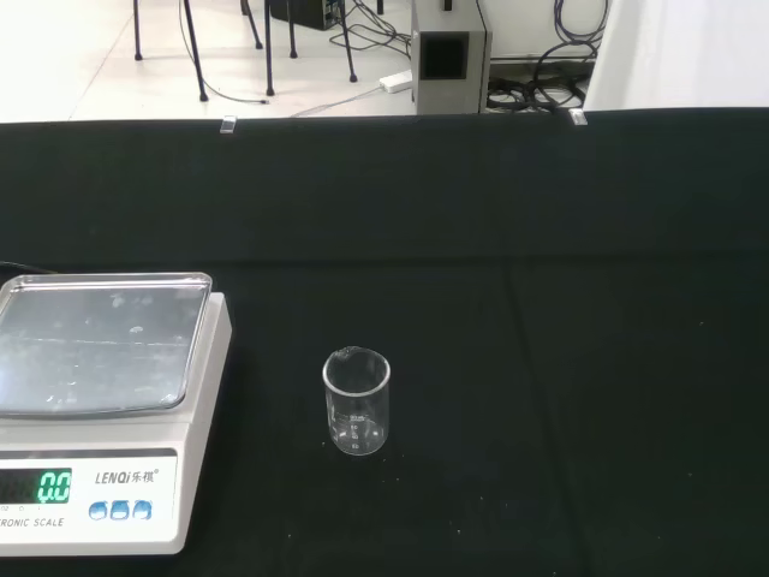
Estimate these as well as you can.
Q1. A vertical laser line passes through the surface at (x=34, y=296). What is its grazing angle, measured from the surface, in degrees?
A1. 89

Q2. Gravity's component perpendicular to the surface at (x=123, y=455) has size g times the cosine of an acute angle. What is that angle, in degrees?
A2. 23

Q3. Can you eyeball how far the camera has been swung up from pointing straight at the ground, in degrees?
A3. 49

